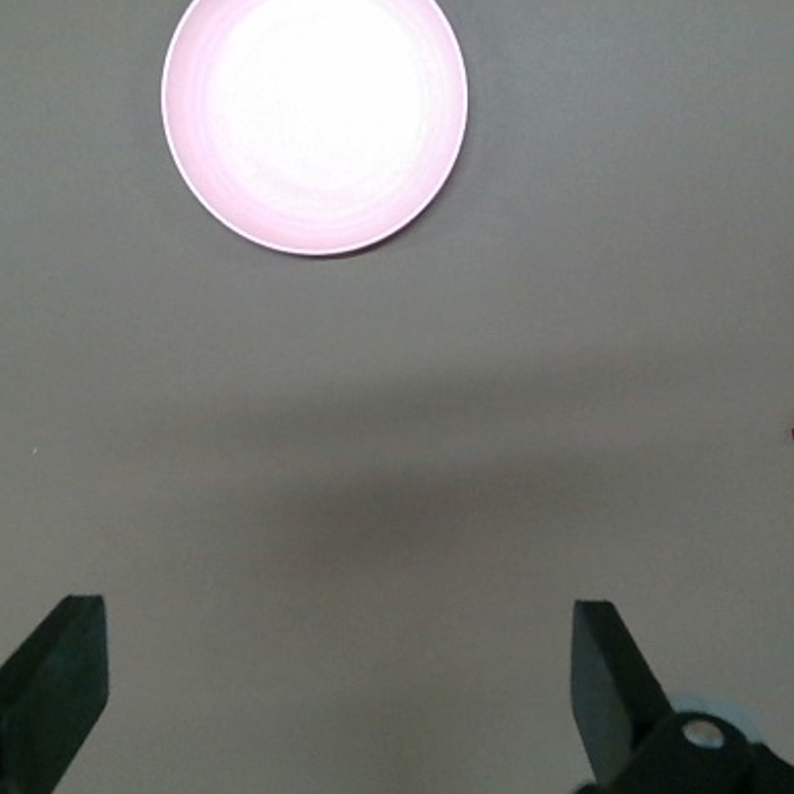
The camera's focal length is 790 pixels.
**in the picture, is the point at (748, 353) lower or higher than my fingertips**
The point at (748, 353) is higher in the picture.

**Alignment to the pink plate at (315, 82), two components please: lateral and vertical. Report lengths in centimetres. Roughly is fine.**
The alignment correction needed for the pink plate in the gripper's own frame is 4 centimeters to the left and 18 centimeters up.

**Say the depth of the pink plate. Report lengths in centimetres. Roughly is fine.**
The distance from the camera to the pink plate is 52 centimeters.

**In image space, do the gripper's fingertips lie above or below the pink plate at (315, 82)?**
The gripper's fingertips appear below the pink plate at (315, 82) in the camera image.

